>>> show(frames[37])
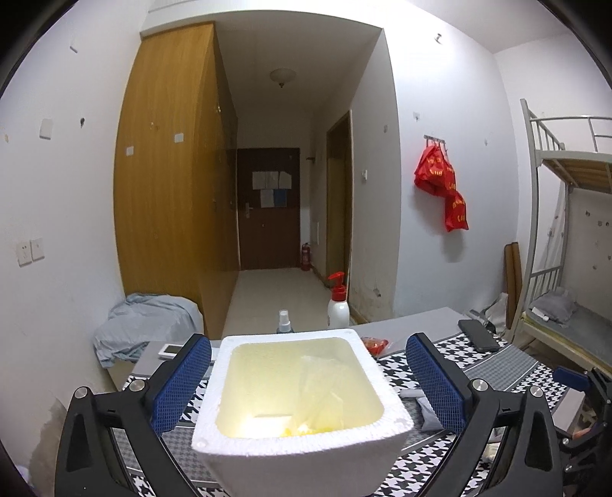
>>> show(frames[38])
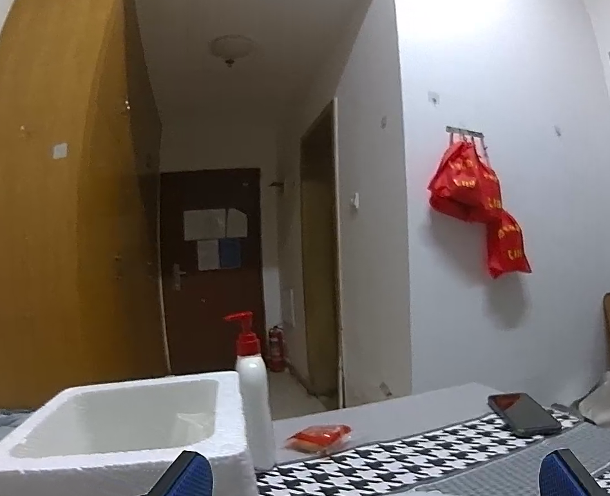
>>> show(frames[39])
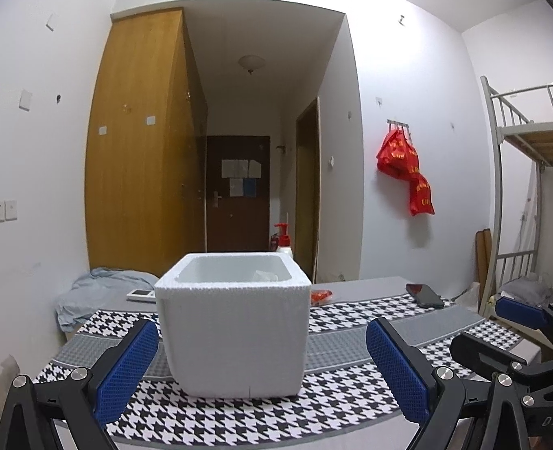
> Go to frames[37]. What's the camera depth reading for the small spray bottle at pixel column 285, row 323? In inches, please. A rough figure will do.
17 in
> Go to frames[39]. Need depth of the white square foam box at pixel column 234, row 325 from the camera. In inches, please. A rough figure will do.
10 in
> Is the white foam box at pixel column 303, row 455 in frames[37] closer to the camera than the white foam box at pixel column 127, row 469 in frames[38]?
yes
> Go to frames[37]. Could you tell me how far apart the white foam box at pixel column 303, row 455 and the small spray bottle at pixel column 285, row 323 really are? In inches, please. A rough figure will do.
12 in
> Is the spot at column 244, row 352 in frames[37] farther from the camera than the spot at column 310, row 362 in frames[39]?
no
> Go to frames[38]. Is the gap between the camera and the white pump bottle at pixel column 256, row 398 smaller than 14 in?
no
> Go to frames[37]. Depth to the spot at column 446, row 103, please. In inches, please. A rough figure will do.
49 in
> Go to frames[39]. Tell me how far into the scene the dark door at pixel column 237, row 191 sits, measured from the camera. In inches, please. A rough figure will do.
158 in
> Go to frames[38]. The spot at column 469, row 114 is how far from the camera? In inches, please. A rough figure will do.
65 in
